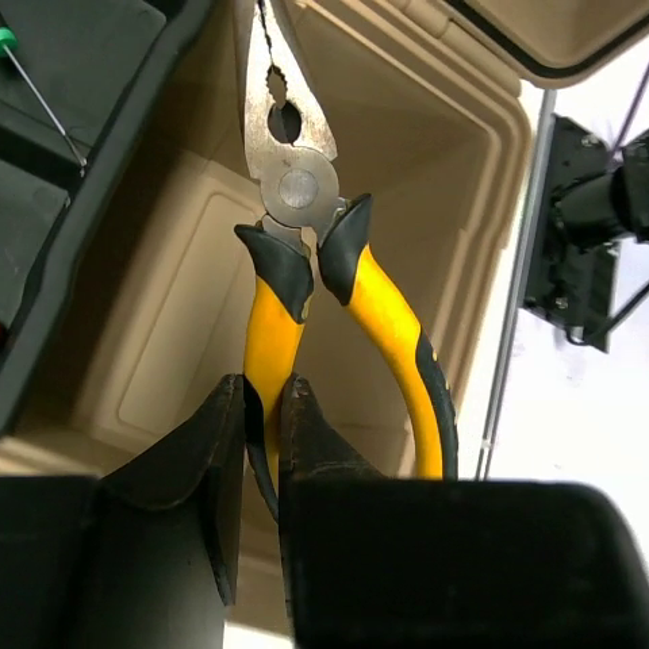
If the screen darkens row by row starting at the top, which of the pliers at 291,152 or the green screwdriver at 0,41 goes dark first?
The green screwdriver.
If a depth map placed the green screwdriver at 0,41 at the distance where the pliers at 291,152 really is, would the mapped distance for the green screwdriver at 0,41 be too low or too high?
Too low.
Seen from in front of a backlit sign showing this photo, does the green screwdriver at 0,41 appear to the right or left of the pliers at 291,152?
Left.
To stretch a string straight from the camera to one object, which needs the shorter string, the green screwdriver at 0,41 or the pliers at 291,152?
The pliers.
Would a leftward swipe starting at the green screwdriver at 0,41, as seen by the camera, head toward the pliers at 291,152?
No.
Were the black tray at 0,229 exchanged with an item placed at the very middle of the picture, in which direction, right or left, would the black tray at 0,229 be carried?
Right.
